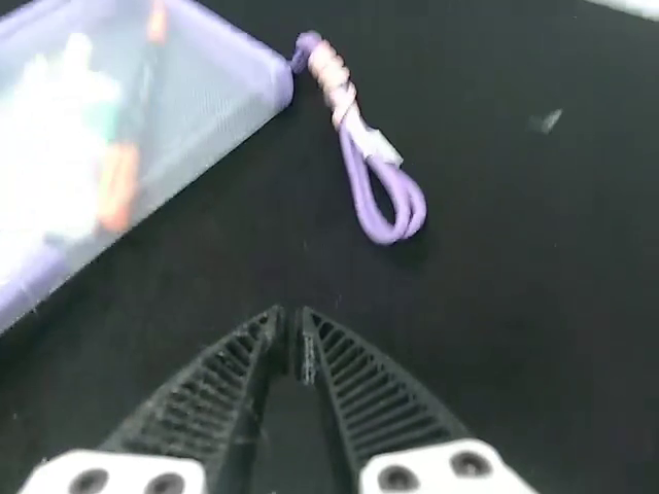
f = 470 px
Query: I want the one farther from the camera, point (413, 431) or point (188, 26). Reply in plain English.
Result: I think point (188, 26).
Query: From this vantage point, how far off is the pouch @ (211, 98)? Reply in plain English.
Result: The camera is 25.7 cm from the pouch @ (211, 98).
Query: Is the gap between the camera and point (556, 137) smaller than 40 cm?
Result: yes
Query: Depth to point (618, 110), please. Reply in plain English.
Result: The camera is 31.6 cm from point (618, 110).
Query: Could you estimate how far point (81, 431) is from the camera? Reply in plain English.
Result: It's 18.2 cm away.
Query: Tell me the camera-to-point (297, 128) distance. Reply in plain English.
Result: It's roughly 26.1 cm from the lens.
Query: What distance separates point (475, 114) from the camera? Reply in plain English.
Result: Roughly 29.1 cm from the viewpoint.
